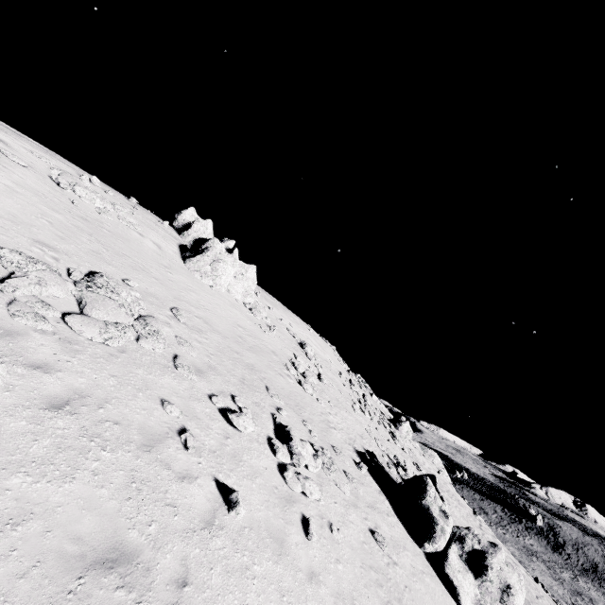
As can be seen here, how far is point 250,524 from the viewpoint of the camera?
303 inches

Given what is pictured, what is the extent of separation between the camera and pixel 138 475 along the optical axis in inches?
257

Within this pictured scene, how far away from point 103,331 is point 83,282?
270cm

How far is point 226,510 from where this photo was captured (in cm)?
745

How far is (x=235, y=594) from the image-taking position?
19.7 ft

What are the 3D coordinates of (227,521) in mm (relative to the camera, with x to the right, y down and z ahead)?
(-1795, 5228, 7227)

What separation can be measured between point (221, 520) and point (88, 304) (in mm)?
7392

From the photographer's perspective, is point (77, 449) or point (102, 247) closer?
point (77, 449)

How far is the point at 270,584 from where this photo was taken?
22.2 ft

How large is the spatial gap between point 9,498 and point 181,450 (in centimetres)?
359

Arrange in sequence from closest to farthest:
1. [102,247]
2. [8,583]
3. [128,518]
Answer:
[8,583] < [128,518] < [102,247]

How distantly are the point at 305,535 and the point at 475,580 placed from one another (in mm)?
10222

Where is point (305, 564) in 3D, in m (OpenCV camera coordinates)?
(0.09, 6.92, 7.98)

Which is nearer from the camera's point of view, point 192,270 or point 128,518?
point 128,518

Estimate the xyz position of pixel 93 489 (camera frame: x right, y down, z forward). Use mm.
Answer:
(-3923, 3498, 5668)

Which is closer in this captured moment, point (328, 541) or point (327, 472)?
point (328, 541)

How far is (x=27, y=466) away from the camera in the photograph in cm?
520

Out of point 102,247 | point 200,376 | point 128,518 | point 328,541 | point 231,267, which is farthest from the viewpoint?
point 231,267

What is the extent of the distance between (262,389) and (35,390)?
9293 mm

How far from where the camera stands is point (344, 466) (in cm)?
1473

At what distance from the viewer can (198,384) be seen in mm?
10930

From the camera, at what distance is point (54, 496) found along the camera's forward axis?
16.9ft

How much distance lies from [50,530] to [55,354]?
4.15m
